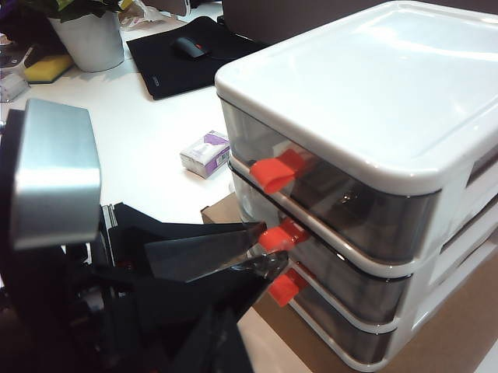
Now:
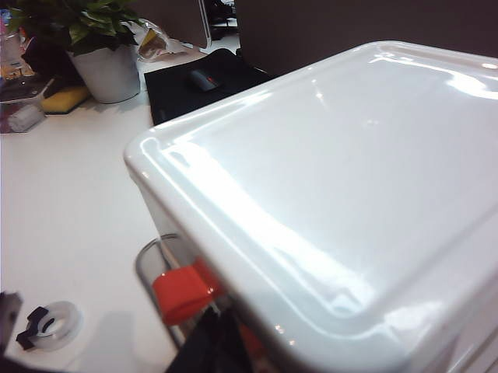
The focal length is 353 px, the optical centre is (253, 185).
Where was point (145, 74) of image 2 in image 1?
[128, 43]
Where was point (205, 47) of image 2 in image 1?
[183, 14]
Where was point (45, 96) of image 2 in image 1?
[27, 65]
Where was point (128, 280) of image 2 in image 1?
hidden
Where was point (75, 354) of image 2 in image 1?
hidden
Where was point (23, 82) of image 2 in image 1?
[0, 52]
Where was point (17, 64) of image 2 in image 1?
out of view
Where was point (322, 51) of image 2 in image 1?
[309, 18]
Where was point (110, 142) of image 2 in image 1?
[105, 109]
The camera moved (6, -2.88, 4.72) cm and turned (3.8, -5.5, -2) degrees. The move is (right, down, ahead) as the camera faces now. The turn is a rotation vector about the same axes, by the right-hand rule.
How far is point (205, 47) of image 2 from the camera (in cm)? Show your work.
Same point in image 1: (183, 14)
Lens distortion: small
With the camera's turn undone = (183, 14) rotated by (-3.8, 5.5, 2) degrees = (225, 42)
Disparity in x = 225 - 205 = 20 px
Pixels from centre = 225 - 253 = -28 px
Depth = (focal length * move right - pixels from centre * move ahead) / disparity = (353 * 6 - (-28) * 4.72) / 20 = (2118 - (-132.16)) / 20 = 2250.16 / 20 = 112.5 cm
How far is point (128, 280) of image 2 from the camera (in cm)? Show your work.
Same point in image 1: hidden, so can't triangulate
Depth ≈ 41.6 cm
